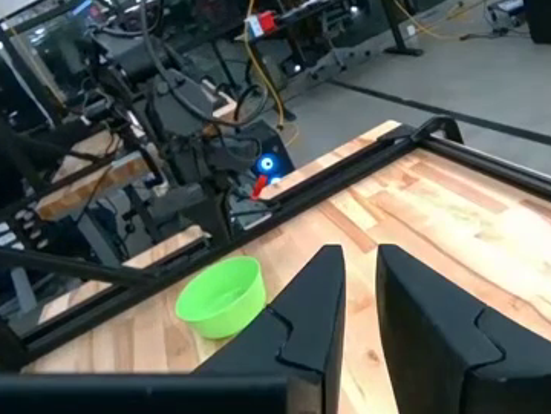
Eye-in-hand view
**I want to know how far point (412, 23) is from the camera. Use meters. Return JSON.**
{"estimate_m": 4.62}

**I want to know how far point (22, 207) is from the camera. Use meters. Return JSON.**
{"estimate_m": 1.74}

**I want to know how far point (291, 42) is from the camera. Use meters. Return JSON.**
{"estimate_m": 4.55}

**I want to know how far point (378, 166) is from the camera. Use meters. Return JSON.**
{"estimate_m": 0.84}

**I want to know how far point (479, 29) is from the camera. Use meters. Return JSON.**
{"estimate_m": 4.13}

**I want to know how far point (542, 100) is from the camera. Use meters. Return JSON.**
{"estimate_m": 2.68}

